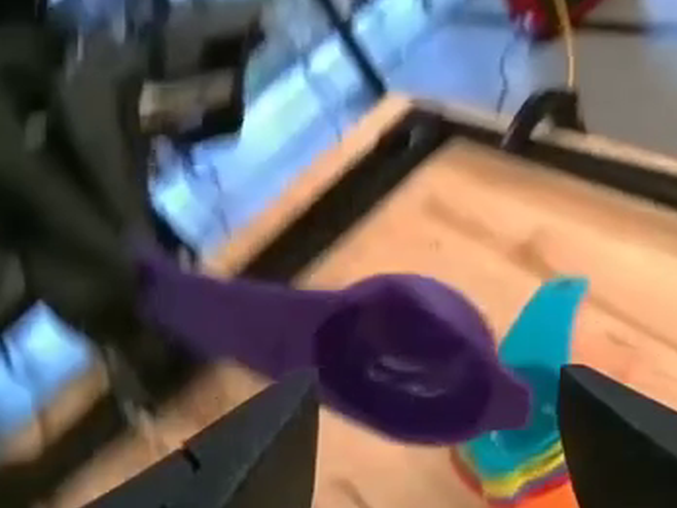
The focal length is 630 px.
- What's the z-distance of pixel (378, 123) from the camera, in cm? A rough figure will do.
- 77 centimeters
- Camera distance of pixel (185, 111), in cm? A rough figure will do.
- 27 centimeters
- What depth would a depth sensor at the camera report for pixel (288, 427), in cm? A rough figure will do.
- 8 centimeters
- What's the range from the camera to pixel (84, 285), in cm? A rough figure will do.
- 20 centimeters
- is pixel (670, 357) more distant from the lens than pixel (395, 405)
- Yes
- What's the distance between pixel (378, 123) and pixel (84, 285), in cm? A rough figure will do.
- 61 centimeters
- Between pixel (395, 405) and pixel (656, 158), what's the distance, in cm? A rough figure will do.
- 41 centimeters
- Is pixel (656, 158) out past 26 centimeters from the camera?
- Yes
